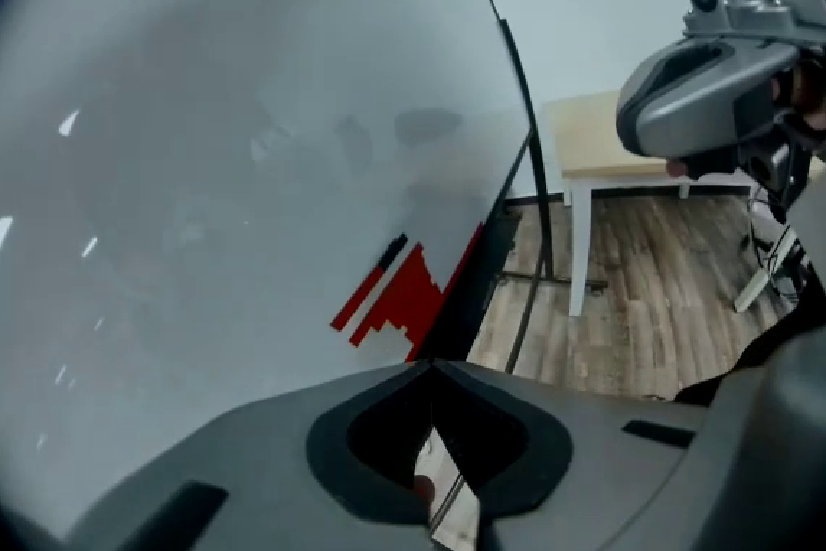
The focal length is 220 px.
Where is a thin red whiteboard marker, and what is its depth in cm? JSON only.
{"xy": [371, 283], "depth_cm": 16.4}
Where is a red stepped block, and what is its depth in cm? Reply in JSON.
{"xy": [414, 303], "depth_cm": 20.4}
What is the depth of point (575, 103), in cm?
79.7
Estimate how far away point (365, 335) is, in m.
0.161
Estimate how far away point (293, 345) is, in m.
0.118
